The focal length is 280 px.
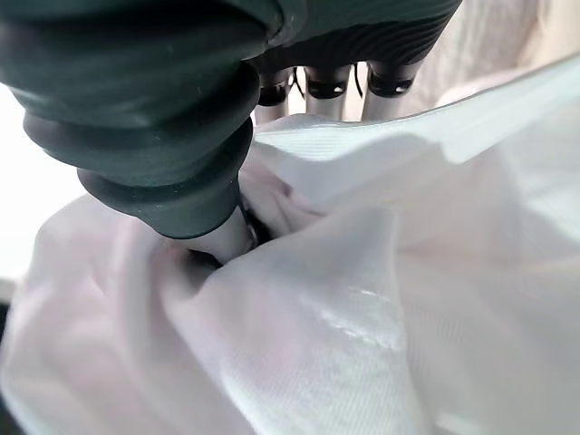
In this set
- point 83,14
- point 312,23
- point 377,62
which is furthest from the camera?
point 377,62

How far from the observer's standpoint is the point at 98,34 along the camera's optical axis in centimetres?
3.7

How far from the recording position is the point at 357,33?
7.5cm

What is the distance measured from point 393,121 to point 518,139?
8.5 cm

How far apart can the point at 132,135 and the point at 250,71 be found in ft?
0.084

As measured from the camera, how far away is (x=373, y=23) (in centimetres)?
6.8

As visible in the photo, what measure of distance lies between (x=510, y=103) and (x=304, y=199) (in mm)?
77

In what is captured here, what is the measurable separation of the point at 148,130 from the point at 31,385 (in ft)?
0.311

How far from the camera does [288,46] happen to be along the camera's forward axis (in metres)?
0.074

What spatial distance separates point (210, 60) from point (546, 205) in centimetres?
14.7

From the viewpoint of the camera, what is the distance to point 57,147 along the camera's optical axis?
0.157 feet

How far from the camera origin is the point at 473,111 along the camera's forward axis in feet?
0.317

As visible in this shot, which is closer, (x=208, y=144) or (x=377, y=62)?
(x=208, y=144)

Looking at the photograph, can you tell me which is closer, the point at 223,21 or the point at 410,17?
the point at 223,21

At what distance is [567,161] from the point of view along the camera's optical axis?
0.125m

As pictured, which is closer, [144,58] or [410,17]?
[144,58]

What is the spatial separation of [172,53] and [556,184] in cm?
15.9

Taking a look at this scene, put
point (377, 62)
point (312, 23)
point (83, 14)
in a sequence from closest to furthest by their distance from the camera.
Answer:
point (83, 14), point (312, 23), point (377, 62)

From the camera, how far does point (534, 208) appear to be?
12.2 centimetres

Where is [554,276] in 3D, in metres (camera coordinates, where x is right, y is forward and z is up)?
(0.108, 0.110, -0.018)

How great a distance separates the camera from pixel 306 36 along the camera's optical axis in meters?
0.061

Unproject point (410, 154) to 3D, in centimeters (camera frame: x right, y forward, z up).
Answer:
(4.8, 10.3, 2.8)

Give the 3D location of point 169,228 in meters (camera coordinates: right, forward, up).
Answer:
(-0.025, 0.066, 0.000)
